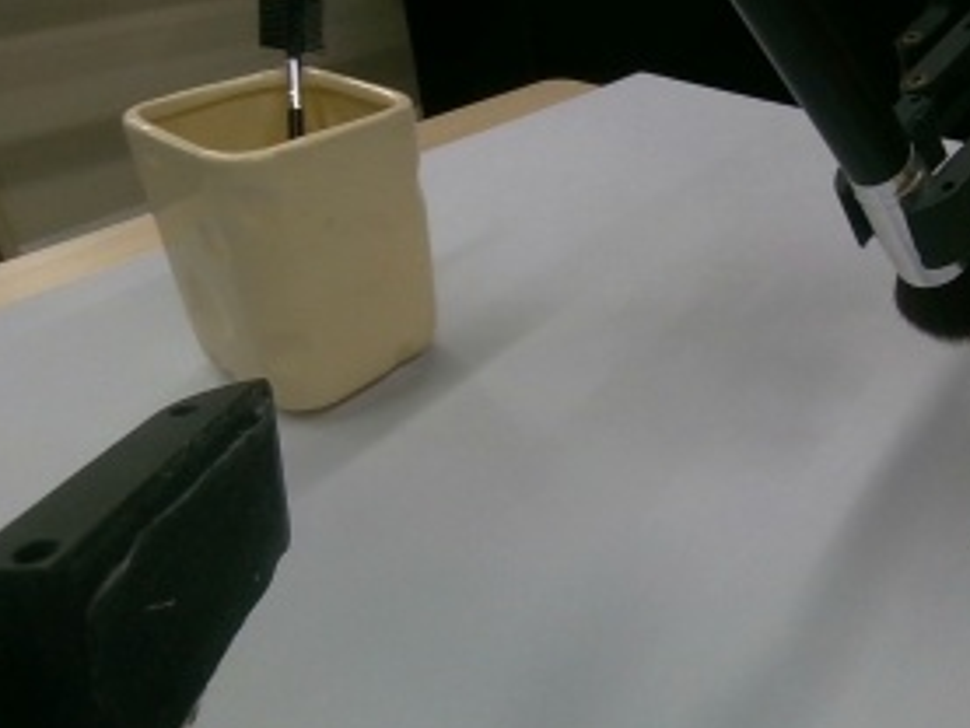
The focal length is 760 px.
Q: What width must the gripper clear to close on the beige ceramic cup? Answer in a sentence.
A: For the beige ceramic cup, the width is 0.097 meters.
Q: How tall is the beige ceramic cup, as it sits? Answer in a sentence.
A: The beige ceramic cup rises 0.109 meters from the work surface.
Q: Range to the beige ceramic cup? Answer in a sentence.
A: The beige ceramic cup appears at a camera distance of 0.258 meters.
